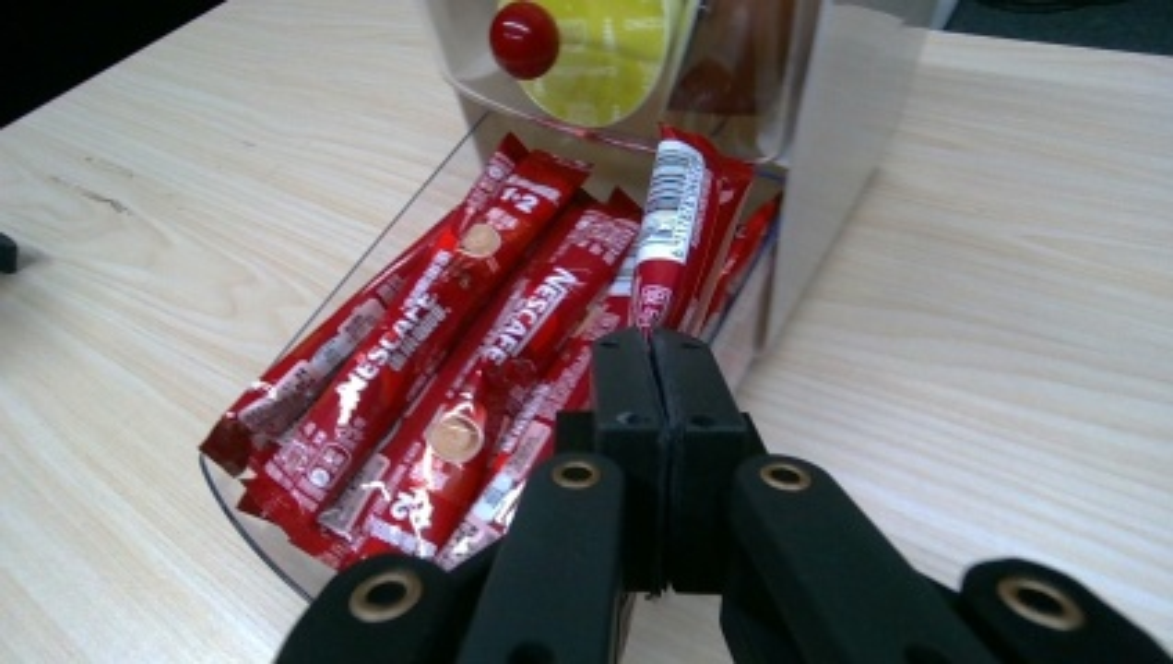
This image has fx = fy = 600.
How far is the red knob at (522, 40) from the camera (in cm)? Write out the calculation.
True size: about 1.6 cm
Edges: (491, 40), (560, 40)
Apparent size = 560 - 491 = 69 px
Distance from the camera = focal length * true size / apparent size = 600 * 1.6 / 69 = 13.9 cm
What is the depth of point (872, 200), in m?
0.288
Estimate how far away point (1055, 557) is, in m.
0.185
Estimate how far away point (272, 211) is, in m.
0.349
